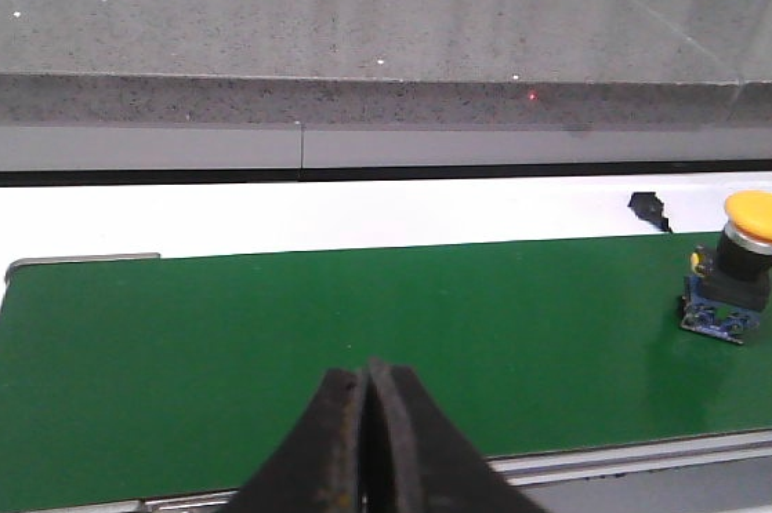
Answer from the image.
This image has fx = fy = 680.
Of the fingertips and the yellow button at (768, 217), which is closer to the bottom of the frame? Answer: The fingertips
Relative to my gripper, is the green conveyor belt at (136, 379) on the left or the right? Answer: Left
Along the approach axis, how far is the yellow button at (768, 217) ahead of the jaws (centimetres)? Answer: 23.9 cm
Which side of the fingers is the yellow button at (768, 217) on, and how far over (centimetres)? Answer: Right 21.3 cm
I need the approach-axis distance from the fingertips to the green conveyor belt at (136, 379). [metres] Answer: 0.183 m
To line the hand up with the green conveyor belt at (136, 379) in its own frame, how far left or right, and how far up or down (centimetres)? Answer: Left 10.3 cm, down 9.3 cm
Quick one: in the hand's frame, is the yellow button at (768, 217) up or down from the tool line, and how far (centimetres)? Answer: Down 3.2 cm
